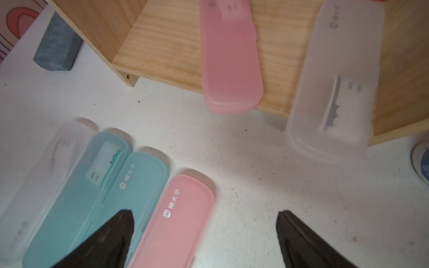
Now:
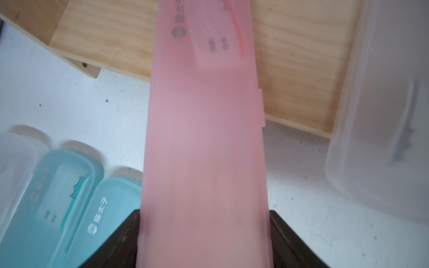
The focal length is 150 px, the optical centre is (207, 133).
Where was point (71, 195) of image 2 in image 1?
[110, 162]
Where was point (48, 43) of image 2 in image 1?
[111, 61]
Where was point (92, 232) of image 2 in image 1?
[122, 187]
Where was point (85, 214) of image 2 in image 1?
[118, 176]
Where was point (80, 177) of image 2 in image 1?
[118, 150]
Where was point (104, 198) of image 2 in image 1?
[132, 164]
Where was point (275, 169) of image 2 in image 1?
[260, 151]
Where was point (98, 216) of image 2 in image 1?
[128, 176]
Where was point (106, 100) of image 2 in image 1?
[139, 101]
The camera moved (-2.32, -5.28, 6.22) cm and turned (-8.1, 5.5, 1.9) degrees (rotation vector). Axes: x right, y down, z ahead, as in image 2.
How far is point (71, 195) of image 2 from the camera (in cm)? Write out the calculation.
Same point in image 1: (110, 162)
Lens distortion: small
Without the rotation = (110, 162) rotated by (8.1, -5.5, -1.9) degrees = (91, 145)
Disparity in y = 145 - 195 = -50 px
Pixels from centre = 145 - 133 = 12 px
Depth = (focal length * move down - pixels from centre * move ahead) / disparity = (150 * (-5.28) - 12 * 6.22) / (-50) = (-792 - 74.64) / (-50) = -866.64 / (-50) = 17.3 cm
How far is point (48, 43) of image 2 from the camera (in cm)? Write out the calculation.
Same point in image 1: (111, 61)
Lens distortion: small, but non-square pixels can throw off triangulation
Depth ≈ 15.0 cm
